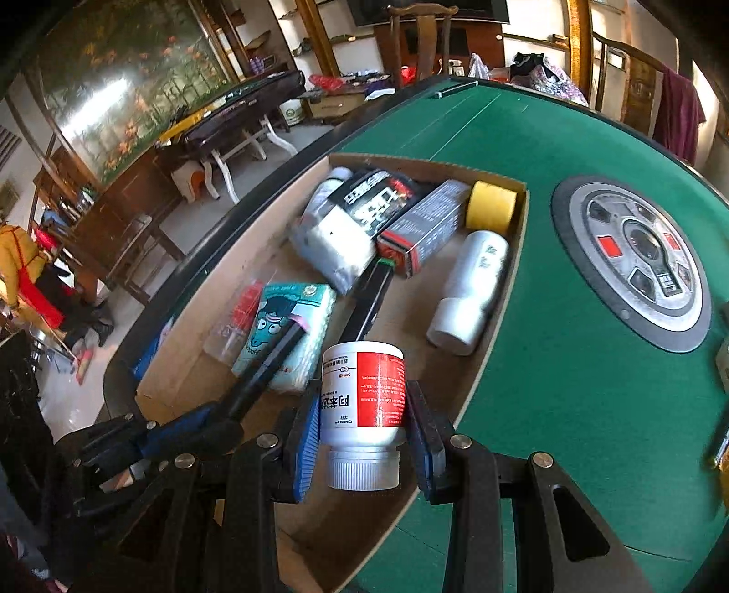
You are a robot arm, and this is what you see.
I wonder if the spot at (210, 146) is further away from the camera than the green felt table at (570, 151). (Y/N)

Y.

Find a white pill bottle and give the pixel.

(361, 402)

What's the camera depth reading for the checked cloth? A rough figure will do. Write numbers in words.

Checked cloth not visible.

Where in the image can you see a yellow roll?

(492, 208)

